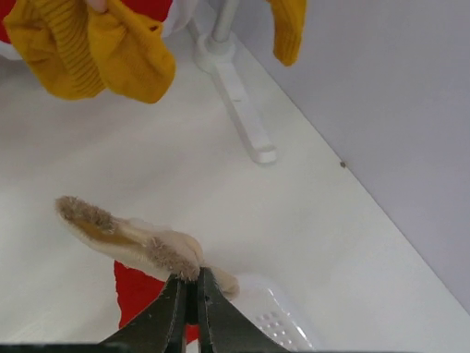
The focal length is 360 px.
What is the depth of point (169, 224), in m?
0.45
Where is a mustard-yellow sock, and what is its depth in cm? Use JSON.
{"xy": [134, 60], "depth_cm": 17.6}
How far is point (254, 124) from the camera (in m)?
0.50
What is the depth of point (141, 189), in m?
0.45
